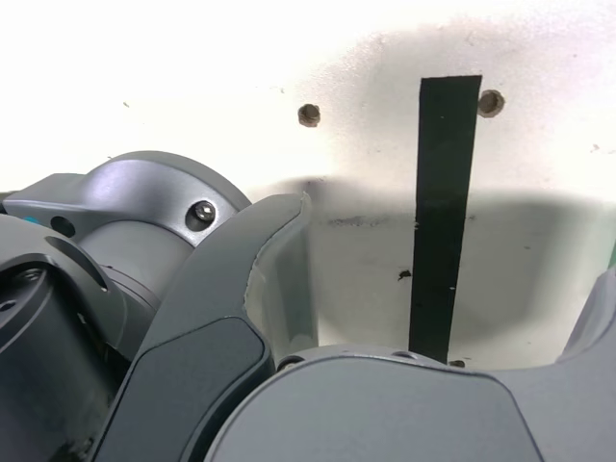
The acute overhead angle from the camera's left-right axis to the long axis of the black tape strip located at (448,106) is 84°.
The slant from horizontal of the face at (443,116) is 1°.
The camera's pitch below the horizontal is 57°.
